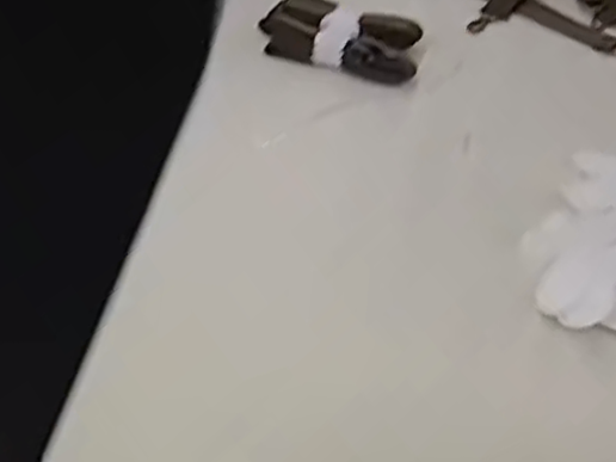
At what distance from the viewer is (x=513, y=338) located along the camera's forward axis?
0.703 m

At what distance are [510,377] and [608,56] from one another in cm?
51.0

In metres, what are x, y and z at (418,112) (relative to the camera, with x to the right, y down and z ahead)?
(0.129, -0.138, 0.958)

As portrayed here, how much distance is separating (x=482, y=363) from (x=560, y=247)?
0.135 metres

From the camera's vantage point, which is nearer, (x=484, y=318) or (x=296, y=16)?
(x=484, y=318)

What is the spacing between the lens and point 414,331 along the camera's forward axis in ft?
2.445

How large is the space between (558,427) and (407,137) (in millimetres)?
405

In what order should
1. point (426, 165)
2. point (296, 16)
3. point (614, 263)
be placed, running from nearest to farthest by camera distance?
1. point (614, 263)
2. point (426, 165)
3. point (296, 16)

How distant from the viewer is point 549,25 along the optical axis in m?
1.072

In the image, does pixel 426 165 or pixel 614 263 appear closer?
pixel 614 263

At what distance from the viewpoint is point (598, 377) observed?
0.663 m

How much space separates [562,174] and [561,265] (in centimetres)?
13.3

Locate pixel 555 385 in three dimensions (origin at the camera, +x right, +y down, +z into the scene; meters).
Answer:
(0.207, 0.128, 0.677)

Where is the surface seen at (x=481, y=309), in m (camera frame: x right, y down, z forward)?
(0.157, 0.071, 0.732)

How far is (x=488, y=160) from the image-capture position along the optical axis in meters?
0.867

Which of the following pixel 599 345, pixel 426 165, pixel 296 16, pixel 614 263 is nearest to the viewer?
pixel 599 345

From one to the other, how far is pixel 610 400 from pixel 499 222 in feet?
0.681

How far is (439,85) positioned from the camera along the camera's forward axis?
3.128 ft

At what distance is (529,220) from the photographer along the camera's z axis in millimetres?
777

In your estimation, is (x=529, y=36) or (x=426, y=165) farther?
(x=529, y=36)

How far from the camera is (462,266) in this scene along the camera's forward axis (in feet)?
2.550

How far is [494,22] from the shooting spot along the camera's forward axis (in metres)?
1.076

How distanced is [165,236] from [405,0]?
50.0 cm
